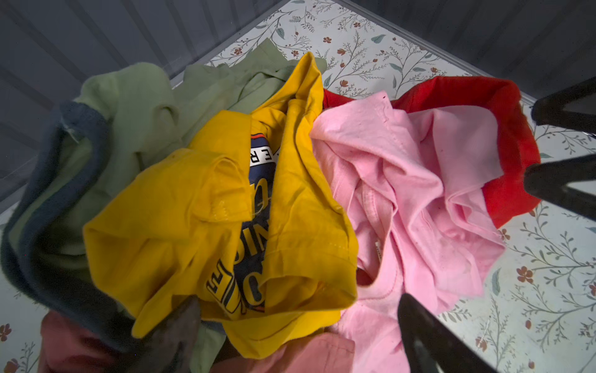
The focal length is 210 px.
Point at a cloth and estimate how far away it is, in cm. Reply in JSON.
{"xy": [177, 255], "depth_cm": 13.2}
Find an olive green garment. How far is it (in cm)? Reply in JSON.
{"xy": [156, 117], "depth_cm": 12.8}
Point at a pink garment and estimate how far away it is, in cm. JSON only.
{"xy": [408, 167], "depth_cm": 16.4}
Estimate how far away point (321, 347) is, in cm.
18.3
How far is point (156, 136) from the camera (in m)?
0.131
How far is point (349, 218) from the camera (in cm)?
19.6
